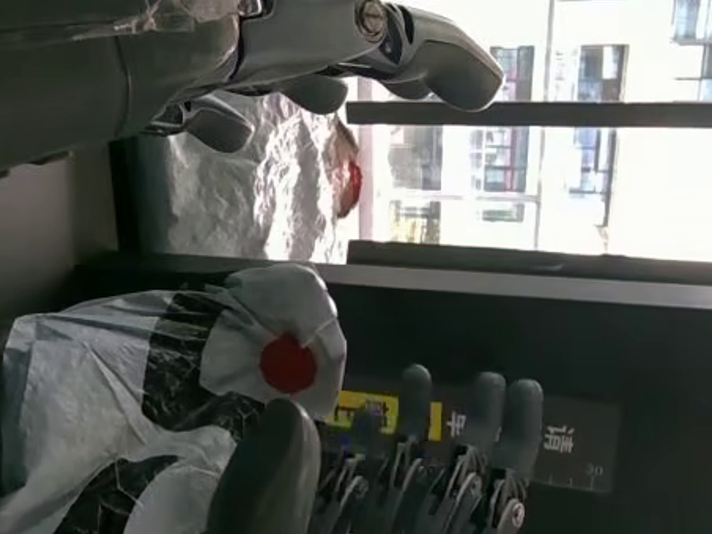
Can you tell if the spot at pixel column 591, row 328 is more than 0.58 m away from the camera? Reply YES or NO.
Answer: NO
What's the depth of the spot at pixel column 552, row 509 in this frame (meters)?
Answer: 0.292 m
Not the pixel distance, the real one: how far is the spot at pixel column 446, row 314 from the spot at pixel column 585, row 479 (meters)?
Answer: 0.089 m
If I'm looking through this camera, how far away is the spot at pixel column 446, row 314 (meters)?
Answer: 0.295 m
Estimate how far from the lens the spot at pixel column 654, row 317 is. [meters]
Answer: 0.272 m
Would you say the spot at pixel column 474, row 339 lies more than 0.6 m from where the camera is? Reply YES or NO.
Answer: NO
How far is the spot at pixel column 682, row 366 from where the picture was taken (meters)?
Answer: 0.272 m
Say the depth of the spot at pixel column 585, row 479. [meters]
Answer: 0.286 m
